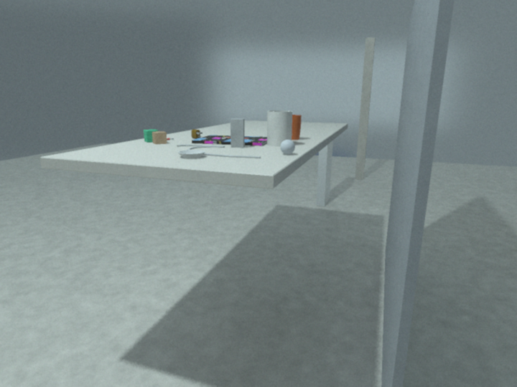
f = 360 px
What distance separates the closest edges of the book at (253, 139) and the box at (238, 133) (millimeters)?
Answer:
33
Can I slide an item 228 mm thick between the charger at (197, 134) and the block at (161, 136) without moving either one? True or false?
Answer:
false
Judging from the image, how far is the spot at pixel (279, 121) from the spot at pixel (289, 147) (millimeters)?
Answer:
183
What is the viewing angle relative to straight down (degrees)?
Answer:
75
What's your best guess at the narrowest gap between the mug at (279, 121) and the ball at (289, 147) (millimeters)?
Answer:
135
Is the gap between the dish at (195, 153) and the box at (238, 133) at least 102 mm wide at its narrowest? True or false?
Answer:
true
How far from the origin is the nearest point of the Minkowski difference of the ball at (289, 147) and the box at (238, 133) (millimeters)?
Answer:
153
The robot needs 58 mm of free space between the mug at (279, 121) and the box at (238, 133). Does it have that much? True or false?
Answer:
true
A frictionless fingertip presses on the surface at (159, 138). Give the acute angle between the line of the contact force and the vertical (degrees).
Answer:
90
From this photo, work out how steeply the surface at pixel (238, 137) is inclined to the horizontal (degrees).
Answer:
90
